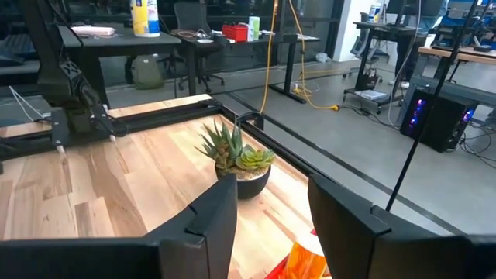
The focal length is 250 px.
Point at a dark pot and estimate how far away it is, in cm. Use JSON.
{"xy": [250, 187], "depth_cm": 43.0}
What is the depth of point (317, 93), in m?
3.605
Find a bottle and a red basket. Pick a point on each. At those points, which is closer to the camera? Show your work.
Bottle: pixel (145, 20), depth: about 105.1 cm
Red basket: pixel (235, 32), depth: about 234.5 cm
Comparison: 105.1 < 234.5
Closer: bottle
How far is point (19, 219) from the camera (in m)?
0.390
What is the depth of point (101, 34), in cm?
104.9
